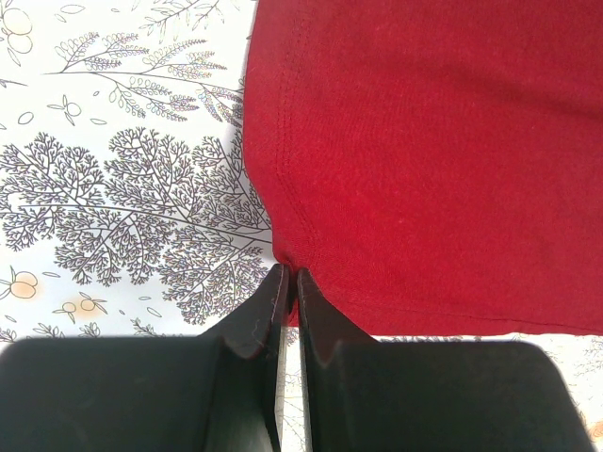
The spot at (173, 162) appears at a camera distance of 7 in.
In the real scene, the spot at (131, 14) and the spot at (67, 42) are separated by 1 in, point to point.
Seen from the camera, the spot at (234, 127) lies at a depth of 7 in.
